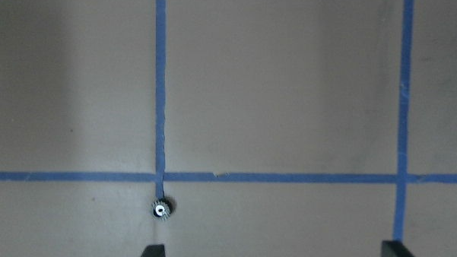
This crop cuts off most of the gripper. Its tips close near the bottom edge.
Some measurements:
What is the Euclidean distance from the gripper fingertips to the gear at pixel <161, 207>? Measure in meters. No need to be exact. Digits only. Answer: 0.23
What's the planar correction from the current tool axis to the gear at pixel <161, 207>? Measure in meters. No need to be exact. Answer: left 0.10; down 0.05
